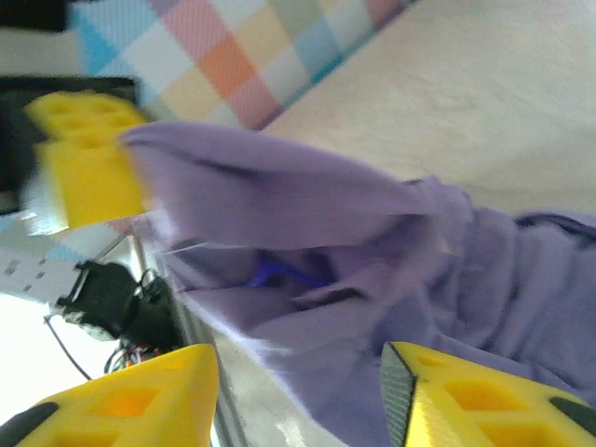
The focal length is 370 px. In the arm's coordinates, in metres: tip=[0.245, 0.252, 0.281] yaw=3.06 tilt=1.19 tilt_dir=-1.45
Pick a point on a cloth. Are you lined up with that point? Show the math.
Cloth: at (482, 286)
Where the gripper would land if lowered straight down: below the picture
Offset right in the picture ~ 0.055 m
Offset up in the picture ~ 0.120 m
Picture right, in the arm's axes = (cos(yaw), sin(yaw)) = (cos(3.06), sin(3.06)) = (-0.997, 0.082)
Picture up, in the arm's axes = (-sin(yaw), cos(yaw)) = (-0.082, -0.997)
Move = offset right * picture right + offset up * picture up = 0.055 * (-0.997, 0.082) + 0.120 * (-0.082, -0.997) = (-0.065, -0.115) m
Target = tip + move = (0.245, 0.252) + (-0.065, -0.115) = (0.180, 0.137) m
Distance to move = sqrt((-0.065)**2 + (-0.115)**2) = 0.132 m
Lined up (within 0.02 m)? 0.132 >= 0.02, so no
